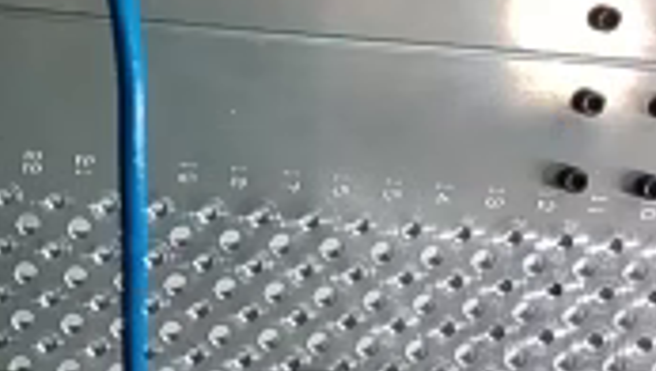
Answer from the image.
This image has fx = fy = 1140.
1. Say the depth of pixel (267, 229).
From the look of it, pixel (267, 229) is 17.7 inches from the camera.
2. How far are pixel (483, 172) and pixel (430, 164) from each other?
From pixel (483, 172) to pixel (430, 164) it is 0.8 inches.
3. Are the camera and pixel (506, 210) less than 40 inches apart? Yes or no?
Yes
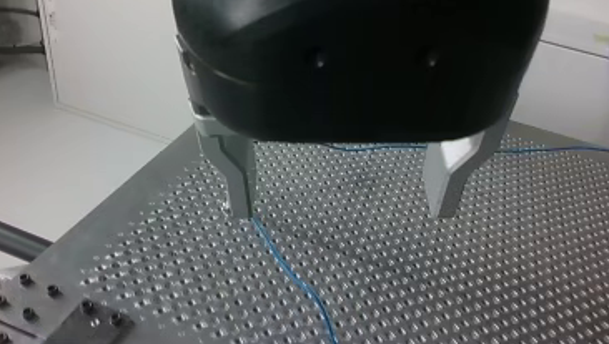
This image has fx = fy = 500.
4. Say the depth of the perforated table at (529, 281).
From the look of it, the perforated table at (529, 281) is 23.2 inches from the camera.
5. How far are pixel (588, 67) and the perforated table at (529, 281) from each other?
From pixel (588, 67) to the perforated table at (529, 281) it is 34.4 inches.
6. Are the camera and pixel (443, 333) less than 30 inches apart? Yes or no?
Yes
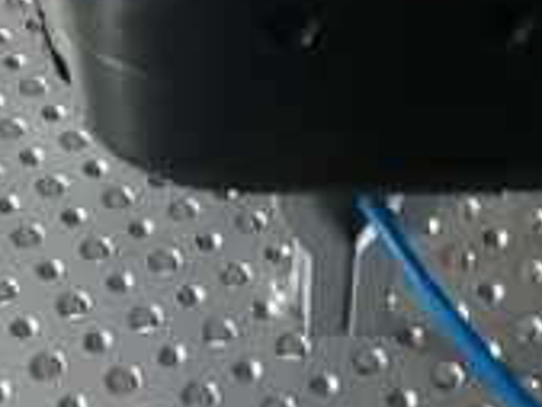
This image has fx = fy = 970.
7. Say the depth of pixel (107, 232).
From the look of it, pixel (107, 232) is 10.9 inches from the camera.
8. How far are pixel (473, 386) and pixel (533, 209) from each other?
From pixel (473, 386) to pixel (533, 209) it is 2.6 inches.
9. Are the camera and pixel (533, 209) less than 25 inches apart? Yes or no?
Yes
